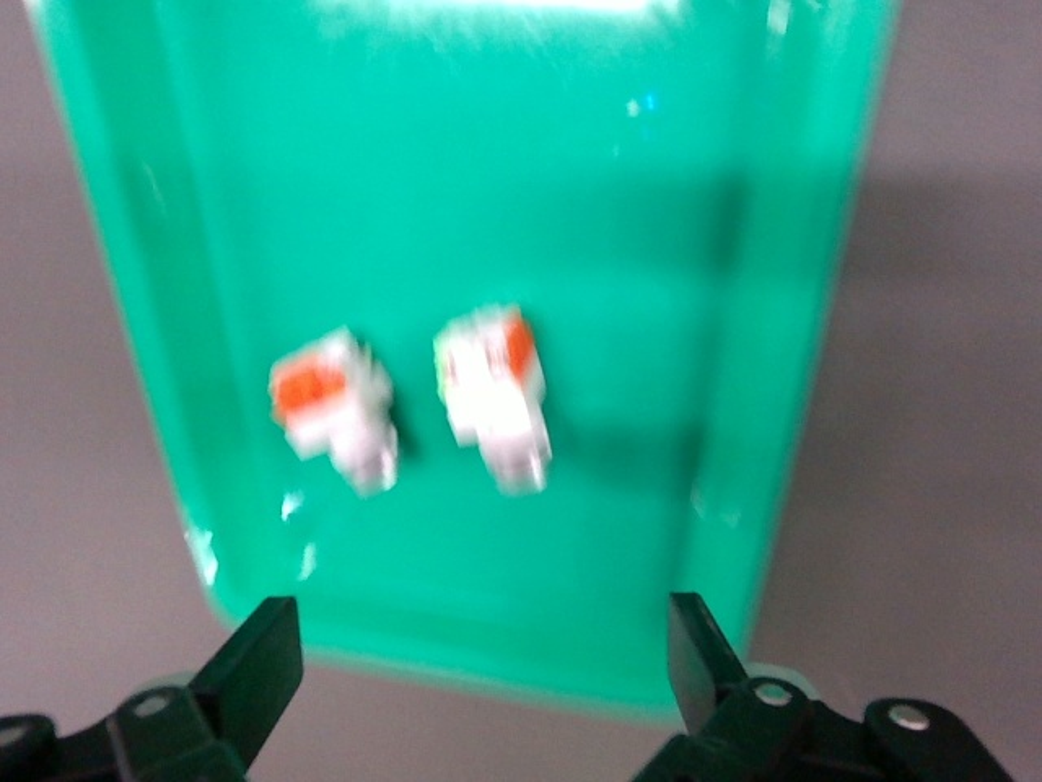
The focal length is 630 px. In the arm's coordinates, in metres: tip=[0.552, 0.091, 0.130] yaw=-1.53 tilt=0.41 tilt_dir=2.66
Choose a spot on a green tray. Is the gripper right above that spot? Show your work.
Green tray: at (627, 170)
Going straight down, the gripper lands at: (561, 420)
Gap right in the image ≈ 0.024 m
Gap up in the image ≈ 0.104 m
Image right, in the arm's axes = (cos(yaw), sin(yaw)) = (cos(-1.53), sin(-1.53)) = (0.041, -0.999)
Image up, in the arm's axes = (-sin(yaw), cos(yaw)) = (0.999, 0.041)
Move = gap right · image right + gap up · image up = 0.024 · (0.041, -0.999) + 0.104 · (0.999, 0.041) = (0.105, -0.020) m
Goal = tip + move = (0.552, 0.091) + (0.105, -0.020) = (0.657, 0.071) m
Distance to move = √(0.105² + (-0.020)²) = 0.107 m
Lined up (within 0.02 m)? 0.107 ≥ 0.02, so no
